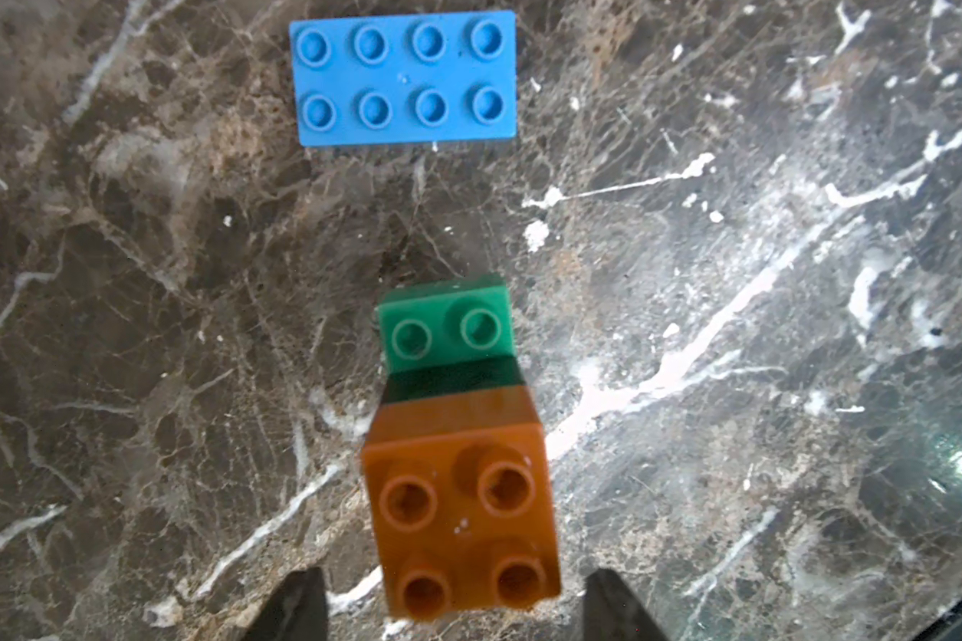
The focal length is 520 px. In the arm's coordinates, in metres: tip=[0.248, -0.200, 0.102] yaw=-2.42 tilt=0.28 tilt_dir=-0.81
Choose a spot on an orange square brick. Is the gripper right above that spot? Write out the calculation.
Orange square brick: at (454, 461)
Spot straight below the gripper: (450, 597)
Error right in the image ≈ 0.002 m
Error up in the image ≈ 0.028 m
Image right, in the arm's axes = (cos(yaw), sin(yaw)) = (cos(-2.42), sin(-2.42)) = (-0.751, -0.661)
Image up, in the arm's axes = (-sin(yaw), cos(yaw)) = (0.661, -0.751)
Move = error right × image right + error up × image up = 0.002 × (-0.751, -0.661) + 0.028 × (0.661, -0.751) = (0.017, -0.022) m
Target = tip + move = (0.248, -0.200) + (0.017, -0.022) = (0.265, -0.222) m
Length of the move = √(0.017² + (-0.022)²) = 0.028 m
Lined up (within 0.02 m)? 0.028 ≥ 0.02, so no
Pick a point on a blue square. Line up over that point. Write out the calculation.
Blue square: at (392, 77)
Spot straight below the gripper: (450, 597)
Error right in the image ≈ -0.016 m
Error up in the image ≈ 0.100 m
Image right, in the arm's axes = (cos(yaw), sin(yaw)) = (cos(-2.42), sin(-2.42)) = (-0.751, -0.661)
Image up, in the arm's axes = (-sin(yaw), cos(yaw)) = (0.661, -0.751)
Move = error right × image right + error up × image up = -0.016 × (-0.751, -0.661) + 0.100 × (0.661, -0.751) = (0.078, -0.065) m
Target = tip + move = (0.248, -0.200) + (0.078, -0.065) = (0.326, -0.265) m
Length of the move = √(0.078² + (-0.065)²) = 0.102 m
Lined up before moving (within 0.02 m)? 0.102 ≥ 0.02, so no
